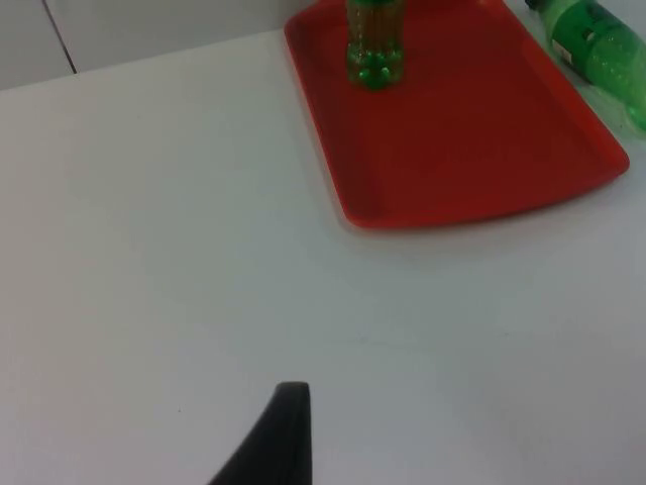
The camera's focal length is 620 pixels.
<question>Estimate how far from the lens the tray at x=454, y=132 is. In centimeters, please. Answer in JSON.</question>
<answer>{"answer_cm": 60.2}</answer>
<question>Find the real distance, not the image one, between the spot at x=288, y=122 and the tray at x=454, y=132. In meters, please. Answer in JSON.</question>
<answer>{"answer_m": 0.167}</answer>
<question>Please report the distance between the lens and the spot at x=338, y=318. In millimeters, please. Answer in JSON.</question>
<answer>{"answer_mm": 474}</answer>
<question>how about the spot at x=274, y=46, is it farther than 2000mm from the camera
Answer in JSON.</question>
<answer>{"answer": false}</answer>
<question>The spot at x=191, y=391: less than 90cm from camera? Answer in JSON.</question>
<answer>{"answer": true}</answer>
